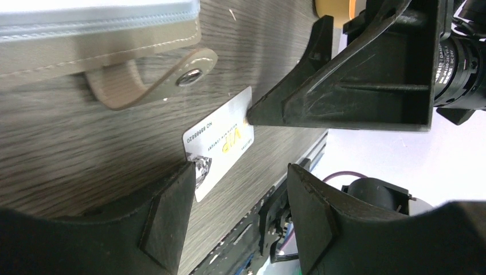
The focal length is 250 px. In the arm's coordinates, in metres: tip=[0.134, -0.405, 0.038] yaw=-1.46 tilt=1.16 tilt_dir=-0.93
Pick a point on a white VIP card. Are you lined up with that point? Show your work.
White VIP card: pixel (218, 140)
Spot straight below the gripper: (201, 159)
Gap right in the image: about 0.021 m
Gap up in the image: about 0.006 m
Image right, in the arm's axes = (cos(yaw), sin(yaw)) = (cos(-1.46), sin(-1.46)) = (0.111, -0.994)
Image up, in the arm's axes = (-sin(yaw), cos(yaw)) = (0.994, 0.111)
Move = gap right * image right + gap up * image up = 0.021 * (0.111, -0.994) + 0.006 * (0.994, 0.111) = (0.008, -0.020) m
Goal = tip + move = (0.134, -0.405) + (0.008, -0.020) = (0.142, -0.425) m
Distance to move = sqrt(0.008^2 + (-0.020)^2) = 0.022 m
Lined up (within 0.02 m)? 0.022 >= 0.02, so no
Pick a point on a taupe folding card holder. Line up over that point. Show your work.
Taupe folding card holder: pixel (65, 38)
Spot straight below the gripper: (201, 159)
Gap right in the image: about -0.070 m
Gap up in the image: about 0.072 m
Image right, in the arm's axes = (cos(yaw), sin(yaw)) = (cos(-1.46), sin(-1.46)) = (0.111, -0.994)
Image up, in the arm's axes = (-sin(yaw), cos(yaw)) = (0.994, 0.111)
Move = gap right * image right + gap up * image up = -0.070 * (0.111, -0.994) + 0.072 * (0.994, 0.111) = (0.064, 0.078) m
Goal = tip + move = (0.134, -0.405) + (0.064, 0.078) = (0.198, -0.327) m
Distance to move = sqrt(0.064^2 + 0.078^2) = 0.101 m
Lined up before moving (within 0.02 m)? 0.101 >= 0.02, so no
